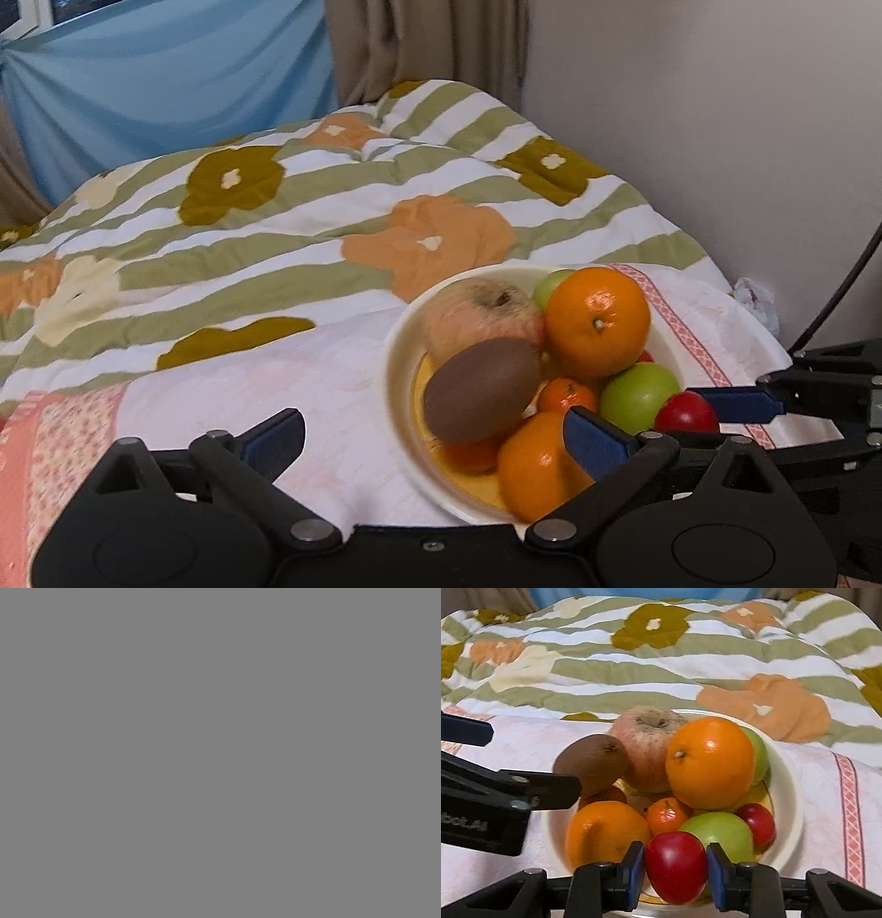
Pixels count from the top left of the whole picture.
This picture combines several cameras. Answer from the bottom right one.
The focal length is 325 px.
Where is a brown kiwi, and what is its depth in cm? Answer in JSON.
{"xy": [593, 761], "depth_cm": 20.0}
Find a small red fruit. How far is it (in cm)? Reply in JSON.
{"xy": [757, 819], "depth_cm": 21.8}
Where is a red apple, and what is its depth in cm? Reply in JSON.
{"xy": [675, 867], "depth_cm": 12.8}
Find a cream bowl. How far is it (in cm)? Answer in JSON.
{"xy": [792, 793], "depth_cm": 23.1}
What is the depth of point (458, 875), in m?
0.24
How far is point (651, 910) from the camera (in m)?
0.18
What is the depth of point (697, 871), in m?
0.13
